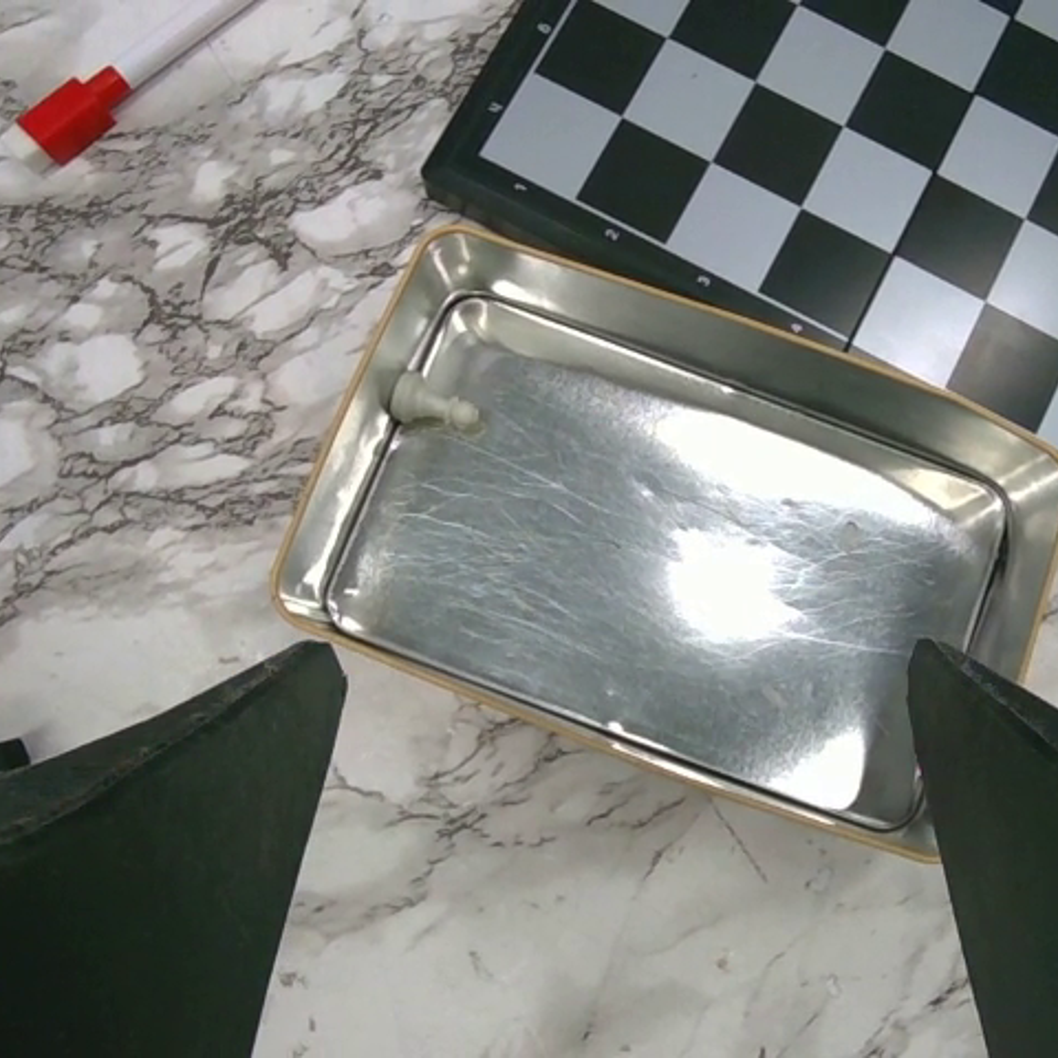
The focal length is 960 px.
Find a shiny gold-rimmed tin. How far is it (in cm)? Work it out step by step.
Pixel: (719, 554)
Edges: (598, 746), (764, 329)
Apparent size = sqrt((764 - 598)^2 + (746 - 329)^2) = 449 px
Physical size ≈ 12.8 cm
Depth = focal length * physical size / apparent size = 960 * 12.8 / 449 = 27.4 cm
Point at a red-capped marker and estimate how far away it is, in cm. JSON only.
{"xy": [111, 89], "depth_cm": 29.7}
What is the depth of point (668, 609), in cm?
28.9
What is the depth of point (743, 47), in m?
0.304
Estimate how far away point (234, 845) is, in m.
0.111
